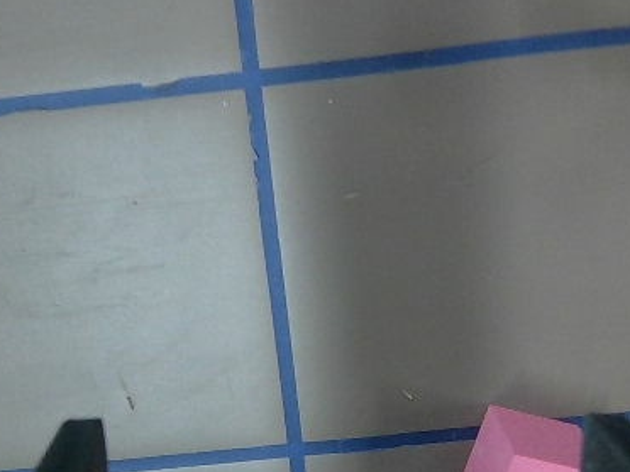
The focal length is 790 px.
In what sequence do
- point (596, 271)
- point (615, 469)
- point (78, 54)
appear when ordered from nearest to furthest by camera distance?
point (615, 469)
point (78, 54)
point (596, 271)

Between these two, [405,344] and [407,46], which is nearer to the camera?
[407,46]

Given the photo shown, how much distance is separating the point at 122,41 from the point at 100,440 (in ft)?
1.130

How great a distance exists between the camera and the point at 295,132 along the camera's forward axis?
45.7 centimetres

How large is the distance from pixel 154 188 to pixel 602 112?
0.261 metres

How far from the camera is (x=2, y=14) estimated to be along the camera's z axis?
17.12 inches

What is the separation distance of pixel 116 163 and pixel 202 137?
0.053 m

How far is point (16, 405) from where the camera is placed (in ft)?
1.636

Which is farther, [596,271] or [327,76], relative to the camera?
[596,271]

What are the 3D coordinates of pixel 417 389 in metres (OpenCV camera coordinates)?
(0.064, 0.097, 0.502)

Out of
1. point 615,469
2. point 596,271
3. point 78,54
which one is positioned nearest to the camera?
point 615,469

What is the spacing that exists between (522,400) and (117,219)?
27.5 cm

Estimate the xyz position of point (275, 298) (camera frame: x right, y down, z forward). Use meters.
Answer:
(-0.024, 0.038, 0.483)

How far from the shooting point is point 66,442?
0.130 metres

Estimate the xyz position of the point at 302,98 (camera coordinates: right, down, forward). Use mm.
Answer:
(-7, -78, 452)

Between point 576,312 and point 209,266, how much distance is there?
0.226 meters

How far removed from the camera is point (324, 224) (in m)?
0.472

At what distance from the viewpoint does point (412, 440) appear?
1.678 ft

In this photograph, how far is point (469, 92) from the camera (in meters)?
0.453

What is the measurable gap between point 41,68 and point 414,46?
0.210 m

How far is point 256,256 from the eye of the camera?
476mm

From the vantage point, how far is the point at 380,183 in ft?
1.528

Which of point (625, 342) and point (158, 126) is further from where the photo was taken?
point (625, 342)
